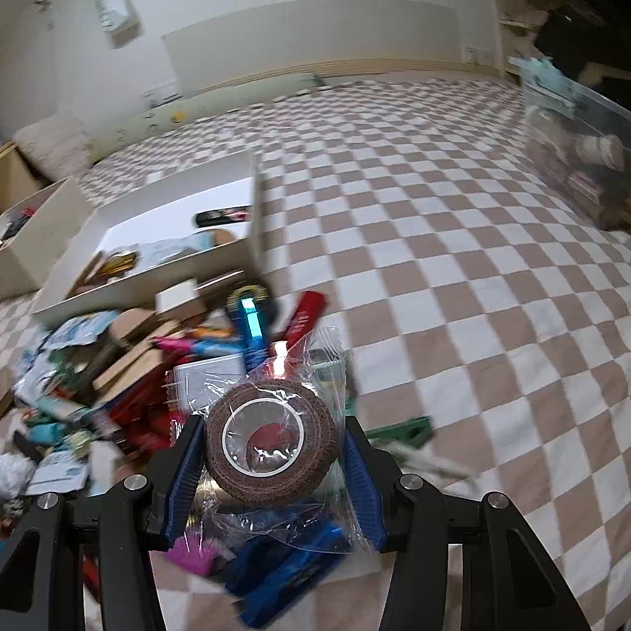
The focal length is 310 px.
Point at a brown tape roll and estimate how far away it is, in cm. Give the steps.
Location: (271, 434)
Edges: (206, 442), (337, 442)
Apparent size = 337 - 206 = 131 px
Real size ≈ 4.6 cm
Depth = focal length × real size / apparent size = 310 × 4.6 / 131 = 10.9 cm
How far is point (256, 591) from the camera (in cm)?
13.2
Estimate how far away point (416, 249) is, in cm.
26.5
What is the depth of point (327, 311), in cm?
24.9
